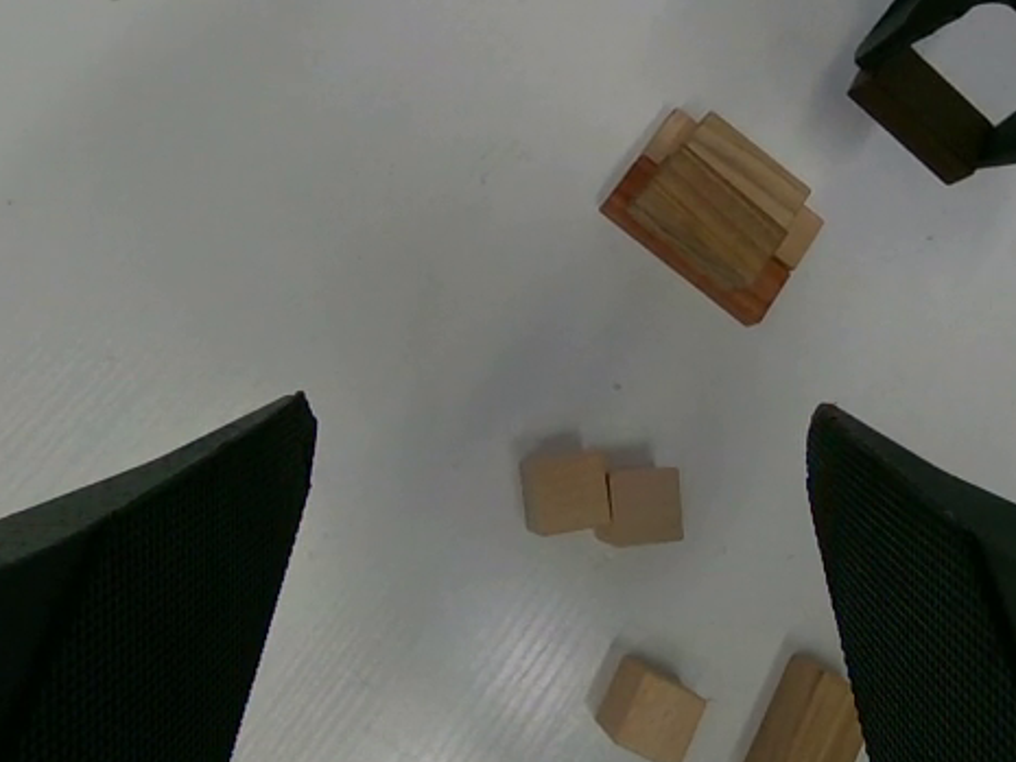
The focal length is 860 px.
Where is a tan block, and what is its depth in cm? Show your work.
Position in the image: (652, 715)
Edges: (609, 692), (693, 734)
Span in pixels = √((693 − 609)² + (734 − 692)²) = 94 px
Real span ≈ 3.7 cm
Depth = focal length × real span ÷ span in pixels = 860 × 3.7 ÷ 94 = 33.9 cm
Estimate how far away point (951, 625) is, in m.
0.088
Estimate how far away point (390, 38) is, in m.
0.380
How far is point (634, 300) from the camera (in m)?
0.391
